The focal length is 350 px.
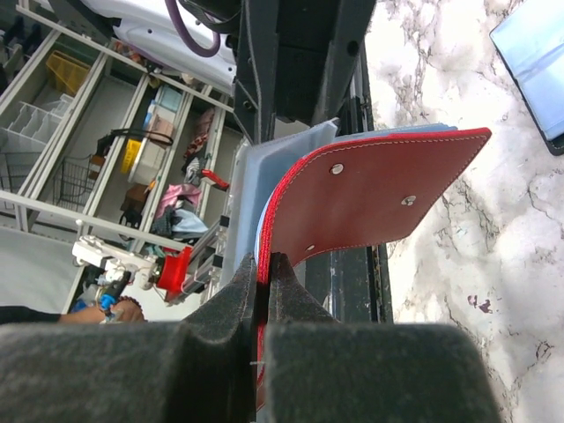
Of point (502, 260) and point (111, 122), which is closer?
point (502, 260)

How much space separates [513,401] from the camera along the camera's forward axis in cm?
22.2

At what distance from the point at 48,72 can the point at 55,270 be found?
4.353ft

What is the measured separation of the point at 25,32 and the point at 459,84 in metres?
2.91

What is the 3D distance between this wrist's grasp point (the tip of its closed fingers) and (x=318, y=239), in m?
0.05

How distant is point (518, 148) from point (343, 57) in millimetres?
172

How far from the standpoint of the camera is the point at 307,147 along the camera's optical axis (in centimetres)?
15.3

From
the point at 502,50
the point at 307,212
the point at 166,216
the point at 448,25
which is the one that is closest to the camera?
the point at 307,212

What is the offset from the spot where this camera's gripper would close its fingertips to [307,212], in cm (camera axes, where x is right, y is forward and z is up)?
(1.7, 1.9, 2.0)

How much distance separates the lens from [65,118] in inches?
83.11

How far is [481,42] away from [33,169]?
2209 mm

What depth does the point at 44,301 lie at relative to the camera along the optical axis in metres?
2.22

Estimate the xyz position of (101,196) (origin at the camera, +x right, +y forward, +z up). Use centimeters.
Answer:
(-107.8, 202.1, 10.6)

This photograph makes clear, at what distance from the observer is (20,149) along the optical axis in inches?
80.04

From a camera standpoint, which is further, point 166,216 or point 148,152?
point 148,152

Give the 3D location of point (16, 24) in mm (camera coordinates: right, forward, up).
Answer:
(-1769, 2254, 1250)

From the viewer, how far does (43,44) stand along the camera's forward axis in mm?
2224

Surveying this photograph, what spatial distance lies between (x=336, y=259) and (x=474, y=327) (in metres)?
0.20

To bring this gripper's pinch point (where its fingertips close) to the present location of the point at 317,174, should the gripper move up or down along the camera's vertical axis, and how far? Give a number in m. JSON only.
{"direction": "up", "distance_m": 0.036}

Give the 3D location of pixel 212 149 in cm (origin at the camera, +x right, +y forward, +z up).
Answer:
(-55.7, 267.3, 50.0)

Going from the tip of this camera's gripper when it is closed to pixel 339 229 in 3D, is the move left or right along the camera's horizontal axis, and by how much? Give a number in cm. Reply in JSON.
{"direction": "right", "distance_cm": 3.7}

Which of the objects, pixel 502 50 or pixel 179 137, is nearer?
pixel 502 50

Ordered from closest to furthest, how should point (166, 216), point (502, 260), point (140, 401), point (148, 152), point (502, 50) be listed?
point (140, 401)
point (502, 260)
point (502, 50)
point (166, 216)
point (148, 152)

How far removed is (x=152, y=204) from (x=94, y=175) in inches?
16.64

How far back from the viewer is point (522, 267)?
242 millimetres

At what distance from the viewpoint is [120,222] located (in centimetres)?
228.5

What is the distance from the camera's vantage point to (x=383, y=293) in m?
0.36
